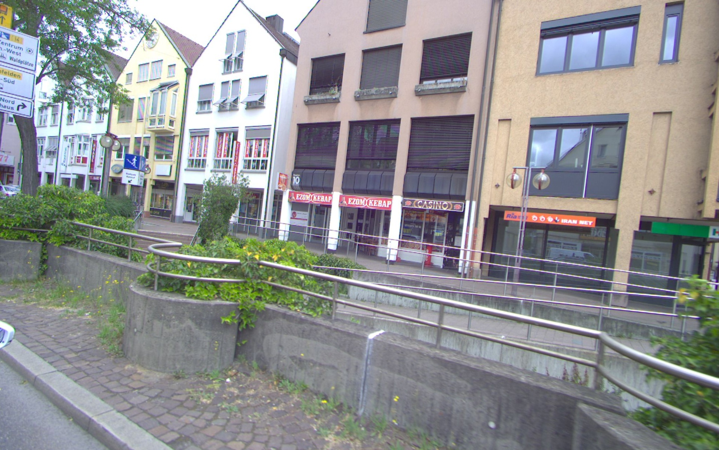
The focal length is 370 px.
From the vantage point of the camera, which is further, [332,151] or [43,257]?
[332,151]

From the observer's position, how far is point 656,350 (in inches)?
332

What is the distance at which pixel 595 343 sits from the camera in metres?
8.87

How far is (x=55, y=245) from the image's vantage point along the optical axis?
560 cm

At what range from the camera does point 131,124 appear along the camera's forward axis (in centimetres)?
3296

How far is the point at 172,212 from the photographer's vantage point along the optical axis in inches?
1137

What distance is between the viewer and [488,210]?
14.5 m

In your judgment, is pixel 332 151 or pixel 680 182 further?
pixel 332 151

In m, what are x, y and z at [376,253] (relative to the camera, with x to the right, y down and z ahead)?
(0.83, 0.93, 19.55)

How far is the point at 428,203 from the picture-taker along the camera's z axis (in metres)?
15.8

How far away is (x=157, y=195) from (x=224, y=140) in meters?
17.0

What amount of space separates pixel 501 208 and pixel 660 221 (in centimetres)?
534

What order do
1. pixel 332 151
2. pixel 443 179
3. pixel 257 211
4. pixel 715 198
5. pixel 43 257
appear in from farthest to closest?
pixel 257 211 → pixel 332 151 → pixel 443 179 → pixel 715 198 → pixel 43 257

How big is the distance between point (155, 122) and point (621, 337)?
3258 cm

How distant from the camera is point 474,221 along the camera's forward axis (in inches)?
582

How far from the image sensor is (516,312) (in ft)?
35.6

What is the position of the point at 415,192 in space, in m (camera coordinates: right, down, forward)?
(2.40, -1.81, 16.16)

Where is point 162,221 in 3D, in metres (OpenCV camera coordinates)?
(-16.00, -1.08, 29.77)

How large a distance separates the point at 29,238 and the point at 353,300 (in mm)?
9547

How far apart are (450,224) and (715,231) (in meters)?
9.27

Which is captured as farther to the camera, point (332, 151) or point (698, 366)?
point (332, 151)

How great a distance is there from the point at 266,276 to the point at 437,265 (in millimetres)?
14986

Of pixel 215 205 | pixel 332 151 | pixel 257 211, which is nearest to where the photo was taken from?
pixel 215 205
